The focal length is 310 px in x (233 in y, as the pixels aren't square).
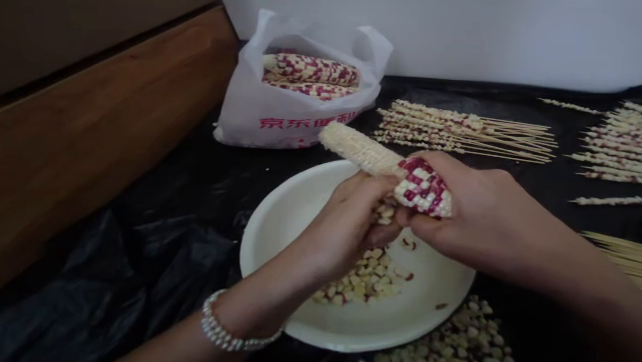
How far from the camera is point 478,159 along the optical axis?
1.394ft

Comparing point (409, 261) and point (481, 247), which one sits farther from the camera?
point (409, 261)

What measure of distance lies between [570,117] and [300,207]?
456 mm

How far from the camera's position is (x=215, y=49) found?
51.2 centimetres

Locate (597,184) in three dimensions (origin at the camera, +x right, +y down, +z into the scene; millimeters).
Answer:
(348, 11, 368)

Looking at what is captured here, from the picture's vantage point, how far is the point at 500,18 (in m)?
0.410

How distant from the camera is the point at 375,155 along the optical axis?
0.252 m

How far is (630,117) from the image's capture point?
408 millimetres

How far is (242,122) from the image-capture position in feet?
1.331

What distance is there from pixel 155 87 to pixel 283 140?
8.11 inches

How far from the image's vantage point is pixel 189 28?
449 millimetres

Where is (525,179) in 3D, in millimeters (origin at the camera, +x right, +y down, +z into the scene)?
(267, 1, 393)

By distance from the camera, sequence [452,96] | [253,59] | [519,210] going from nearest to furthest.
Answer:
[519,210]
[253,59]
[452,96]

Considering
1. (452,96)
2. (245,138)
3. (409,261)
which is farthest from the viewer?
(452,96)

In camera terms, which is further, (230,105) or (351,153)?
(230,105)

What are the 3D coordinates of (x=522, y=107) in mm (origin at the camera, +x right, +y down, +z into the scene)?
(343, -158, 472)

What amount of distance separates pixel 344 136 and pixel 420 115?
24.7 cm

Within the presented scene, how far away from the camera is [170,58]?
1.459 ft

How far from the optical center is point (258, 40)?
0.309 m

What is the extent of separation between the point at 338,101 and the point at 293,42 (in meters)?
0.231

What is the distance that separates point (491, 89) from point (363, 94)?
0.997 ft

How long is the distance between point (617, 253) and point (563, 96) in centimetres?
35.3

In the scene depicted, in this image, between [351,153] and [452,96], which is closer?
[351,153]
